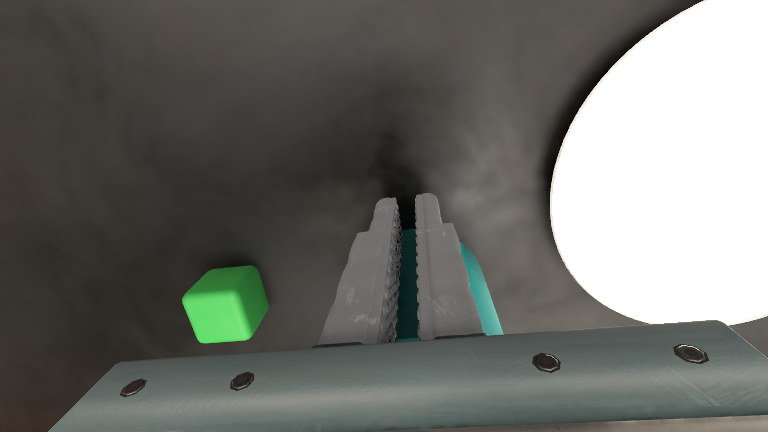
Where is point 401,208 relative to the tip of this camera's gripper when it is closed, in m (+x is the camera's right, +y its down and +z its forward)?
(-0.003, -0.004, 0.013)

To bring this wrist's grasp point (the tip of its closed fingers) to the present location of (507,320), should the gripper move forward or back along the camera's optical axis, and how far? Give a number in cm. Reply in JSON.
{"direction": "forward", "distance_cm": 3.7}

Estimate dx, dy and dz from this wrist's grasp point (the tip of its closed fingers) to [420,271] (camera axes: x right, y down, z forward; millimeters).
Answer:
(-1, 19, -83)

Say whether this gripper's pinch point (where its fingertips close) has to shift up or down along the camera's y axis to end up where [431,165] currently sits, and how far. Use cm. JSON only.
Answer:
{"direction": "up", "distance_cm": 2.9}

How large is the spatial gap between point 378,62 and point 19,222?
0.846ft

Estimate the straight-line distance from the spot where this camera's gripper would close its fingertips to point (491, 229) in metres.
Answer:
0.053

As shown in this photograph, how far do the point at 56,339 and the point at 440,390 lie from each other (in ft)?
1.123

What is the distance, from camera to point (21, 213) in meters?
0.241

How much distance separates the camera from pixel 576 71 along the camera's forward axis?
0.613 ft

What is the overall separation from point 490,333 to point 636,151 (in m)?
0.129

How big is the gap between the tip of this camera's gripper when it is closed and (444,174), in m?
0.032

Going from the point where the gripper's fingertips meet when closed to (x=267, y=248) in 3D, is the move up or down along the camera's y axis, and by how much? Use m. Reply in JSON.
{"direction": "down", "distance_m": 0.021}

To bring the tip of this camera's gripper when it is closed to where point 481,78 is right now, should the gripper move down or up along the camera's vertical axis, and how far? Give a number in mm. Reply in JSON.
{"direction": "up", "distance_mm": 71}

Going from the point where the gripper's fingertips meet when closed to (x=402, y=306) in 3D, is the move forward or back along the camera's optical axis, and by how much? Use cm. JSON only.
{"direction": "back", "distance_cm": 5.5}

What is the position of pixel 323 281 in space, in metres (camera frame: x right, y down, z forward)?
(-0.040, 0.043, 0.244)

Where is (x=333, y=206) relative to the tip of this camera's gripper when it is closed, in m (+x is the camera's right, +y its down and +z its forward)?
(-0.044, -0.006, 0.016)

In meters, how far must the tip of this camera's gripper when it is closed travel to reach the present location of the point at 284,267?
0.093

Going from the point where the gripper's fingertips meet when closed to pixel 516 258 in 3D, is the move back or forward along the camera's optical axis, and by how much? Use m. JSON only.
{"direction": "forward", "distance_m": 0.020}

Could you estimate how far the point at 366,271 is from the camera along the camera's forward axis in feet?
0.423

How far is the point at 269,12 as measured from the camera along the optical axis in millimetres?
187
